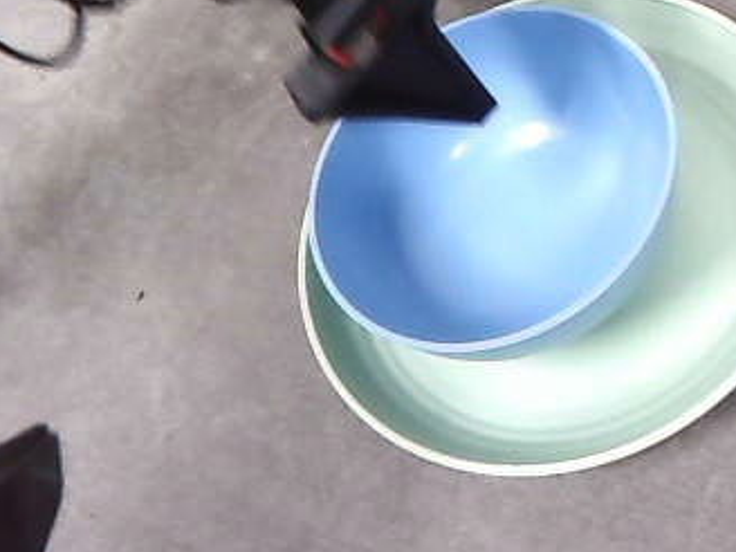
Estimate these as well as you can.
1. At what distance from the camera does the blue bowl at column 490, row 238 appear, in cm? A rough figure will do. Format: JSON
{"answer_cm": 40}
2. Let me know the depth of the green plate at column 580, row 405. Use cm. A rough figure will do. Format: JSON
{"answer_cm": 36}
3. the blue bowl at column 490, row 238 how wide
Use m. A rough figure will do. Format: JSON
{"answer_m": 0.13}
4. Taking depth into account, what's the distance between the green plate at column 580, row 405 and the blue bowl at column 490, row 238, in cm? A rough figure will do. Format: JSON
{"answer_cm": 8}
